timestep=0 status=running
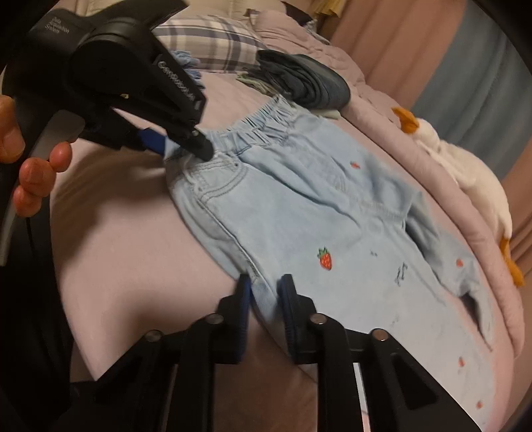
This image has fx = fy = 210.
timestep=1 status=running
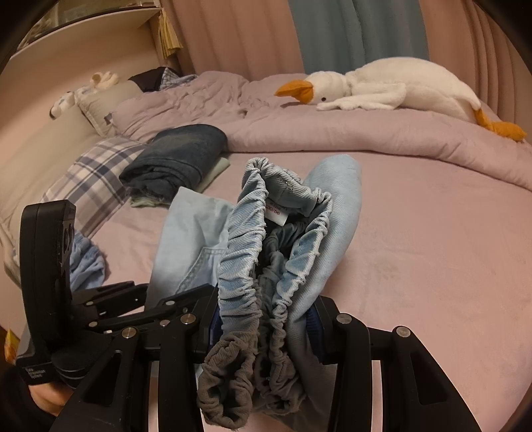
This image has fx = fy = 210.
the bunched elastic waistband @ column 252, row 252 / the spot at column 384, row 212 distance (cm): 25
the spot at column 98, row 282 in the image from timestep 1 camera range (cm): 27
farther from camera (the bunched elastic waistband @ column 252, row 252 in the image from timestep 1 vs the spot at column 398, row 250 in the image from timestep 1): spot at column 398, row 250 in the image from timestep 1
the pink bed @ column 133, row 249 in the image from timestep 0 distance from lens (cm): 12
